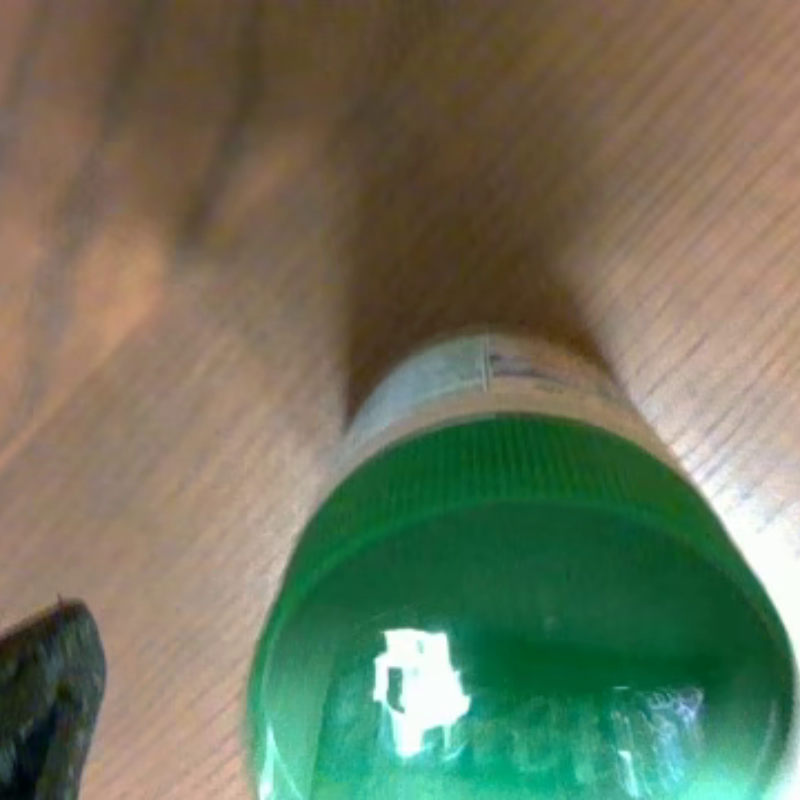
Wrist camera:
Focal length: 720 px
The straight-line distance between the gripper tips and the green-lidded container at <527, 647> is 2.2 cm.
